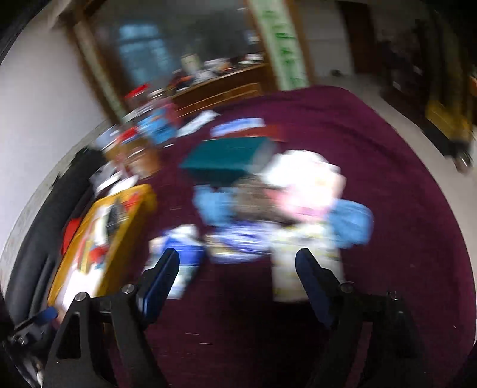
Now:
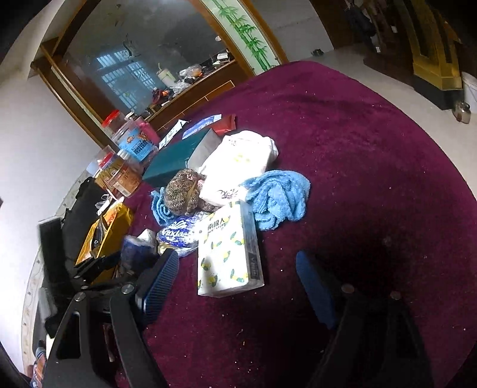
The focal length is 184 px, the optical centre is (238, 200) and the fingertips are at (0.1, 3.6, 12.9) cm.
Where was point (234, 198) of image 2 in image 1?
[315, 217]
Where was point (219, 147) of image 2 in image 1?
[281, 160]
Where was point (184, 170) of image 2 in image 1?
[251, 175]
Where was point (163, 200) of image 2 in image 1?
[229, 202]
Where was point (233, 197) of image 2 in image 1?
[313, 215]
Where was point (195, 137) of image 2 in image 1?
[248, 140]
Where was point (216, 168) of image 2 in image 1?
[291, 183]
